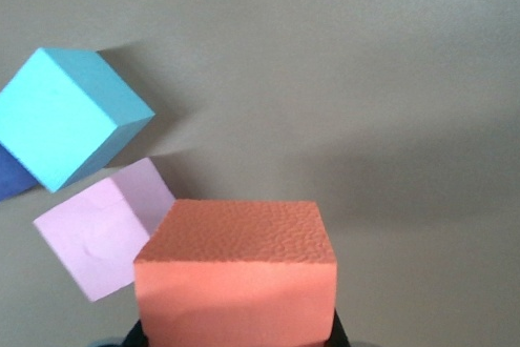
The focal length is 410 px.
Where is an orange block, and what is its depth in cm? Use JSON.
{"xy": [235, 277], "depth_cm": 12.0}
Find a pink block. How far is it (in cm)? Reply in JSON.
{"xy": [95, 230], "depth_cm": 24.3}
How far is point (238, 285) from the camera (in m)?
0.121
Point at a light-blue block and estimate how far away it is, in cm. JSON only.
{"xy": [65, 115], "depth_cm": 22.4}
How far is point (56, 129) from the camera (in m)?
0.226
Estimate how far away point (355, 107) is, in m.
0.270
